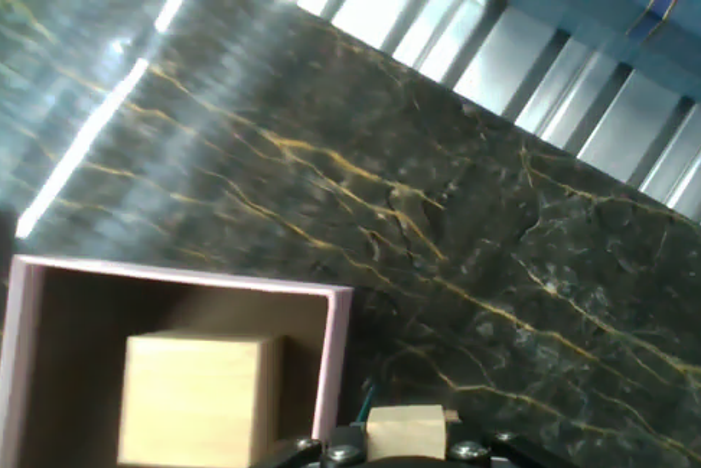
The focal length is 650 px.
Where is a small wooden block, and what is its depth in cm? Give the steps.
Location: (199, 406)
Edges: (123, 396), (276, 406)
Size in the image = sqrt((276 - 123)^2 + (406 - 396)^2) = 153 px
Real size ≈ 7.2 cm
Depth = focal length * real size / size in the image = 650 * 7.2 / 153 = 30.6 cm
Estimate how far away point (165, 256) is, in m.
0.369
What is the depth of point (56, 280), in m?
0.329
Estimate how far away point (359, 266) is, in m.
0.367
